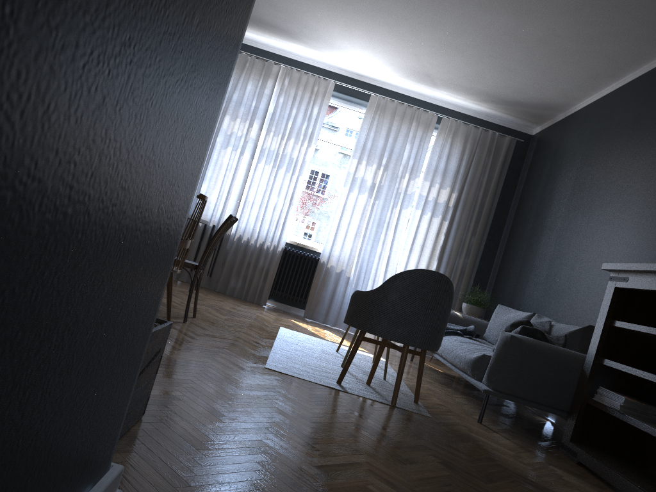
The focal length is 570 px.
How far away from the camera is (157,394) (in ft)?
7.07

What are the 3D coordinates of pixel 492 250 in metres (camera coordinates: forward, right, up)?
(6.95, 2.02, 0.05)

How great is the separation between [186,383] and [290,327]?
3.05 meters

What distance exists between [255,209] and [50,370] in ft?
19.5

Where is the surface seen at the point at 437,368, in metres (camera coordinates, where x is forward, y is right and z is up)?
(5.78, 1.11, -1.15)

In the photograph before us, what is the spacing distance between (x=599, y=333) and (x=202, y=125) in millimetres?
2972

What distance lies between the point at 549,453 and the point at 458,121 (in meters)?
4.45

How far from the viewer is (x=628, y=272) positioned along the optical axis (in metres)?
3.26

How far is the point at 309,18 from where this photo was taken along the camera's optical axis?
5.72m

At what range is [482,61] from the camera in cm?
551

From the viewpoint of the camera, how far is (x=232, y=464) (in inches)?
67.0

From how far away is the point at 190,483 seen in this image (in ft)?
4.90

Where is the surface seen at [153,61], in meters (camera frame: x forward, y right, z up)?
(0.79, -0.24, 0.27)

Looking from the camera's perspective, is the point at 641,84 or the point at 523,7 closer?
the point at 523,7

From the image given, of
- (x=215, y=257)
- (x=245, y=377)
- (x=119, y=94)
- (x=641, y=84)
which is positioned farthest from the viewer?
(x=215, y=257)

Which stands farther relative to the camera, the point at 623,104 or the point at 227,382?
the point at 623,104

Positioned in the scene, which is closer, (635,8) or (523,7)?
(635,8)

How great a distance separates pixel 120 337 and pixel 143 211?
0.84 feet

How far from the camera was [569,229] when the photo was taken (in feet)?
17.0

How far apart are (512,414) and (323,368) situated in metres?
1.58

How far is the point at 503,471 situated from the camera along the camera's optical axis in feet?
8.45

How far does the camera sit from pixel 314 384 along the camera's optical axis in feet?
10.5

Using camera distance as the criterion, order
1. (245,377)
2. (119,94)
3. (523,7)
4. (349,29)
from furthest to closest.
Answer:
(349,29) > (523,7) > (245,377) > (119,94)
